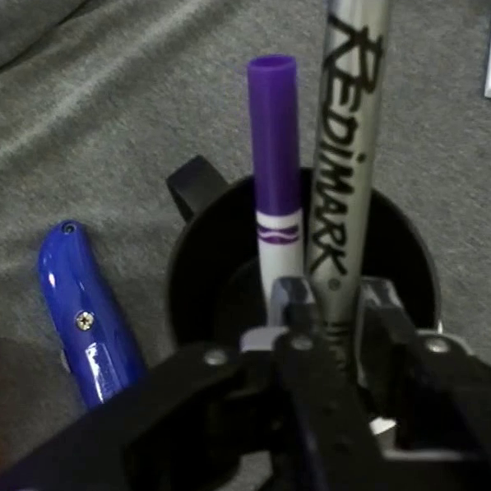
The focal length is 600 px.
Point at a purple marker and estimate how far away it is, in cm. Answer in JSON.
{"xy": [272, 70], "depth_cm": 16.4}
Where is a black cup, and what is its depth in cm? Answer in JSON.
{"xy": [202, 296], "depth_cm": 21.8}
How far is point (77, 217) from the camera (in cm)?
33.2
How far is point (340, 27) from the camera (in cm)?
13.8
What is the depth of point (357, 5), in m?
0.135
